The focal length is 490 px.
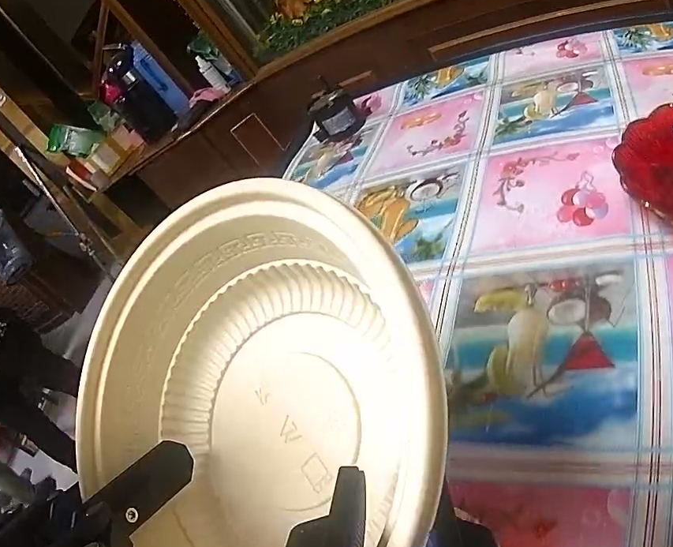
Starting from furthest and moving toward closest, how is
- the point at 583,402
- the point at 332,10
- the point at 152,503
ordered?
the point at 332,10
the point at 583,402
the point at 152,503

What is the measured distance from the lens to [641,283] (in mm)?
256

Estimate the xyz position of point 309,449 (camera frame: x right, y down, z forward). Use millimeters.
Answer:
(-9, 57, 151)

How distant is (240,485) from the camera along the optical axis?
160mm

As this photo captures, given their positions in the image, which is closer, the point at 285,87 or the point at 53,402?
the point at 285,87

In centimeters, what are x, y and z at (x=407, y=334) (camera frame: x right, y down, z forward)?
(1.5, 1.2, 9.8)

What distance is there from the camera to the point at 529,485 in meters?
0.219

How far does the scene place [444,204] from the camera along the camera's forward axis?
1.375ft

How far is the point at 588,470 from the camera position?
204 millimetres

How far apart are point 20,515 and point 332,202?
171 mm

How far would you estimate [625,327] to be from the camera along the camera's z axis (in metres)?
0.245

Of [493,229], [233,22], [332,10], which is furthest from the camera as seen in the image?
[233,22]

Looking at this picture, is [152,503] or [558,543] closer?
[152,503]

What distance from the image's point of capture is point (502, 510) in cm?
21.7

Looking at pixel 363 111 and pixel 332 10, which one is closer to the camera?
pixel 363 111

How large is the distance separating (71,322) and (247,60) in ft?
9.853

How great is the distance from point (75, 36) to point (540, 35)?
2.197 meters

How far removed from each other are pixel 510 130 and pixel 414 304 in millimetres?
407

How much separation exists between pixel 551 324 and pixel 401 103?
1.443 ft

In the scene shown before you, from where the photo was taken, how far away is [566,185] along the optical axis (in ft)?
1.152

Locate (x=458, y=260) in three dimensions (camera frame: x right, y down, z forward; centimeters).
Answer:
(9.2, -1.1, 36.2)

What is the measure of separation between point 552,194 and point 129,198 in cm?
213.0

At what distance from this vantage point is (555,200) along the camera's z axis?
347 millimetres
